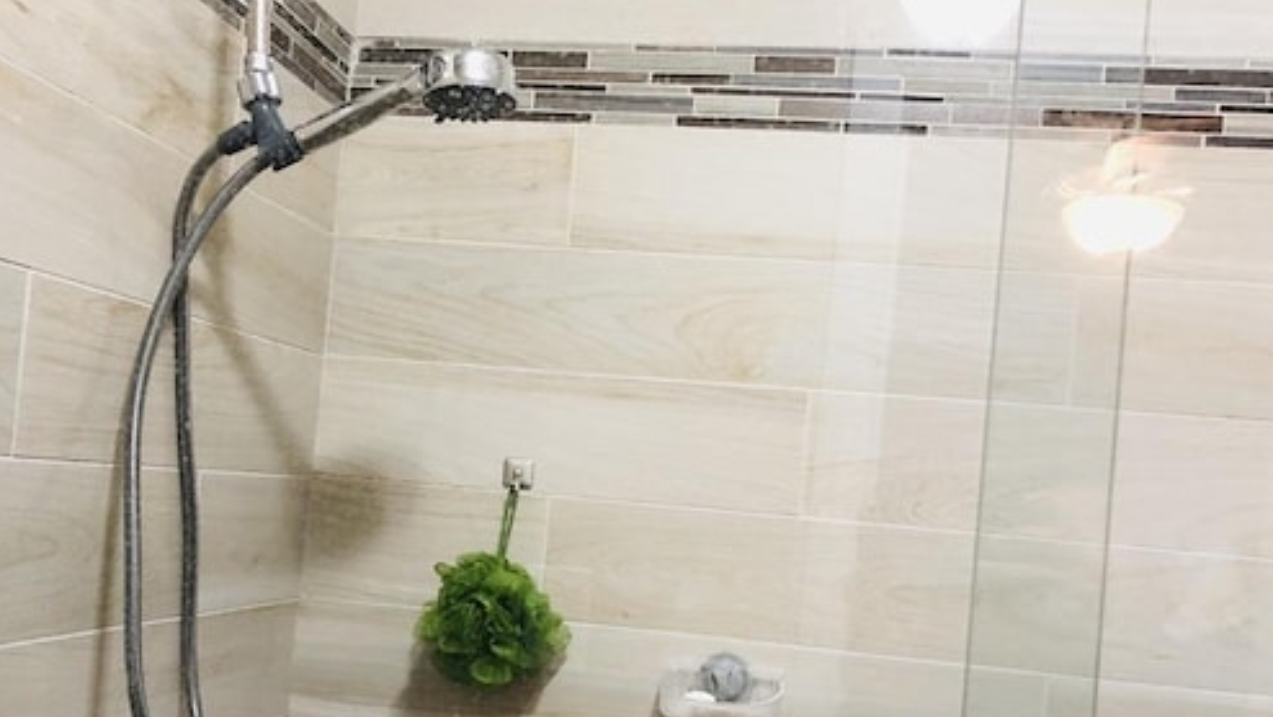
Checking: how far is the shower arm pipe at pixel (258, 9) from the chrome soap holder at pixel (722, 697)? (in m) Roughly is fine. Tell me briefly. roughly 0.8 metres
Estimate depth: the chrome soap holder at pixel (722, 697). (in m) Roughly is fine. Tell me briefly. Depth: 1.6 metres.
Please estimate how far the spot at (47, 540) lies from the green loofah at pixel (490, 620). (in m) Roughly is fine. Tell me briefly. It comes to 0.5 metres.
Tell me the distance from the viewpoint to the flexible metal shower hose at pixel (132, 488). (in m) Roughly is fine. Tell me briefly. Roughly 1.4 metres.
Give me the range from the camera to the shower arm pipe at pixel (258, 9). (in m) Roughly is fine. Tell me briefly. It's roughly 1.5 metres from the lens.
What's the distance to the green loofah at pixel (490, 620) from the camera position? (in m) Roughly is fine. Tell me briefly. Maybe 1.6 metres.
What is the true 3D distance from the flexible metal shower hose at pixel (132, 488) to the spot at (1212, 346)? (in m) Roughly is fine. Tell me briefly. I'd say 1.0 metres.
